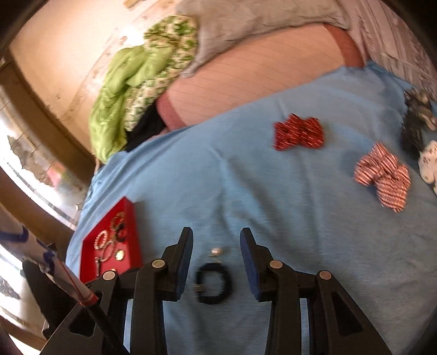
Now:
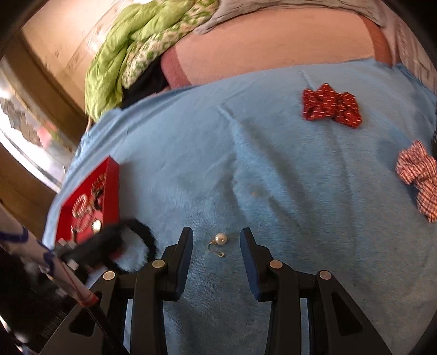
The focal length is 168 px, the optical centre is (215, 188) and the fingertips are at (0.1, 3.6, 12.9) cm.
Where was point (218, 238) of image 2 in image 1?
[216, 251]
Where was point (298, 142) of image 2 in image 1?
[272, 170]
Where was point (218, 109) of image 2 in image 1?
[209, 149]
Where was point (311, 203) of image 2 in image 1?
[281, 217]
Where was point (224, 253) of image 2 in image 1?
[221, 262]
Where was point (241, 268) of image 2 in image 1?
[239, 273]
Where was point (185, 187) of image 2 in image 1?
[190, 218]
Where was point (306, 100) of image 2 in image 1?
[276, 133]
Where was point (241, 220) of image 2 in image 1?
[232, 237]
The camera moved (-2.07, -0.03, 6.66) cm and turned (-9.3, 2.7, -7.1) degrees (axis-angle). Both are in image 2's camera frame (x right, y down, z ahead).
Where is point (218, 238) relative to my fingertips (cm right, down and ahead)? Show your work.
Same point in image 1: (216, 251)
Lens distortion: too large to triangulate
Depth by eye ~ 15.5 cm
Right of the camera ~ 0.3 cm
Down from the camera ~ 4.8 cm
From the fingertips = (right, down, depth) - fingertips = (0.3, 4.8, 15.5) - (0.1, 3.6, 12.9) = (0.2, 1.2, 2.6) cm
Is that point where the fingertips would close? no
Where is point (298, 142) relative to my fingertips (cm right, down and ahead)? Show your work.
Same point in image 1: (272, 170)
Lens distortion: too large to triangulate
Depth by eye ~ 18.5 cm
Right of the camera ~ 10.2 cm
Down from the camera ~ -5.7 cm
From the fingertips = (right, down, depth) - fingertips = (10.2, -5.7, 18.5) - (0.1, 3.6, 12.9) = (10.1, -9.3, 5.6) cm
Is that point where the fingertips would close? no
